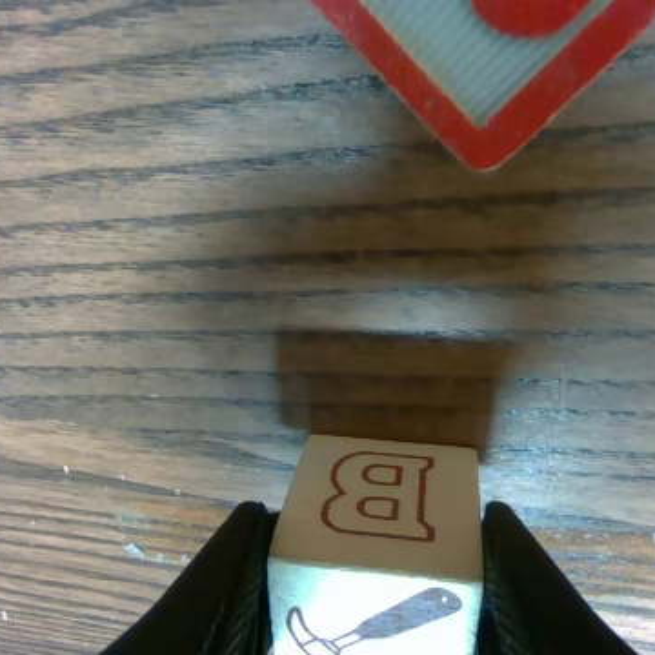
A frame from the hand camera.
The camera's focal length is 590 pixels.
the pale wooden cube at pixel (377, 557) offset from gripper (L/R) = Right 4mm.
